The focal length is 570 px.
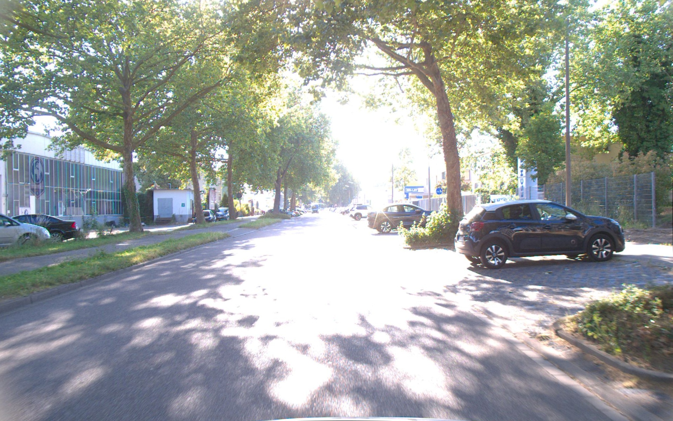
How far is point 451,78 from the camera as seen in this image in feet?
71.5

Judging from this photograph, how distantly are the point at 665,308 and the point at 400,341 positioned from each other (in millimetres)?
2775

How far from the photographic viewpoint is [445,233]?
20.2 meters

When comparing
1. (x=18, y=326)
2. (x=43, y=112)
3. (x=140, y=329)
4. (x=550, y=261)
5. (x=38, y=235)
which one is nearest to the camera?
(x=140, y=329)

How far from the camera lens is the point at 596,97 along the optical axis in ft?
140

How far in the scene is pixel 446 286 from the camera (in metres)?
10.7

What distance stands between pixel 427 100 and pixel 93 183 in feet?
149

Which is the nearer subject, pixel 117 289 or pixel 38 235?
pixel 117 289

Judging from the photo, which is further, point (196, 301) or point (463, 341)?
point (196, 301)

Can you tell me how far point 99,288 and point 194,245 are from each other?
11.4 meters

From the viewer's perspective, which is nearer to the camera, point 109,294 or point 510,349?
point 510,349

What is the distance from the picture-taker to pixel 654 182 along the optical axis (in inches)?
941

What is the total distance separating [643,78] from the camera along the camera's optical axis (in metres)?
46.5

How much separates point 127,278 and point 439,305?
746cm

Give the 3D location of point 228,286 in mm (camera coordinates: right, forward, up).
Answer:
(-2105, 10471, -1402)

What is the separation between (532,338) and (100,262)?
34.8 ft

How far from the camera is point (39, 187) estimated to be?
48374mm

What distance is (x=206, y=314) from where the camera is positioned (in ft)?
25.4

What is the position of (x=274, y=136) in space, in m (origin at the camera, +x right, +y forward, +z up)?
(-6.83, 57.64, 6.82)

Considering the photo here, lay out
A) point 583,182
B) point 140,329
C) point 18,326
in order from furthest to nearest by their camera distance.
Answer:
point 583,182 → point 18,326 → point 140,329

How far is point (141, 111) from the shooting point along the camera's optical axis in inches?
1255

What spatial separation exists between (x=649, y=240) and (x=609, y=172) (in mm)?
13004

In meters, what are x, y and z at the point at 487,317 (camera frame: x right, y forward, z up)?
(2.01, 7.82, -1.45)
